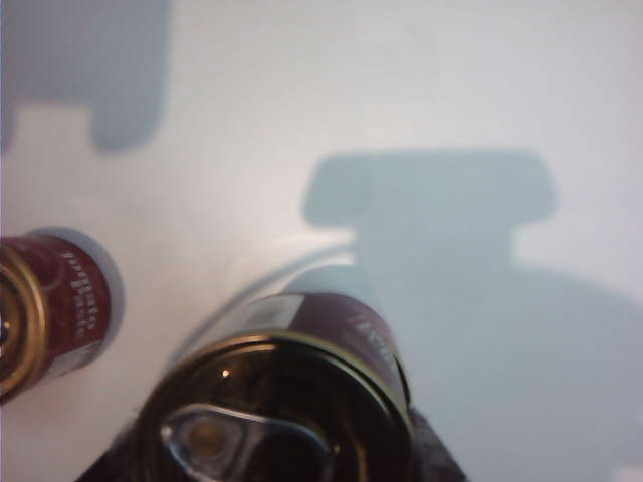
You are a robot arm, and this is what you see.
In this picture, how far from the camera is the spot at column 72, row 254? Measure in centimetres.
16.3 cm
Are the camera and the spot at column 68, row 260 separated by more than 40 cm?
No
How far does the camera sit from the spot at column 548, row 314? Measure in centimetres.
15.8 cm
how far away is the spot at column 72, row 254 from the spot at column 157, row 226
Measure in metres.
0.030 m
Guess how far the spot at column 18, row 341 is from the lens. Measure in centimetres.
13.8 cm
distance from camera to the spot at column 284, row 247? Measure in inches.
6.5 in
